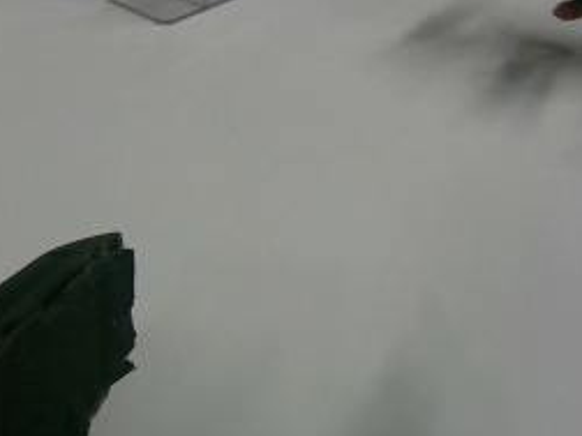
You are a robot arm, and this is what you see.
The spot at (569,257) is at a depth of 0.235 meters.
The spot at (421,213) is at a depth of 0.246 meters.
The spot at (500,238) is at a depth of 0.239 meters.
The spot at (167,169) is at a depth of 0.249 meters.
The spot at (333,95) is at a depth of 0.319 meters.
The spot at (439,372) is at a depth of 0.182 meters.
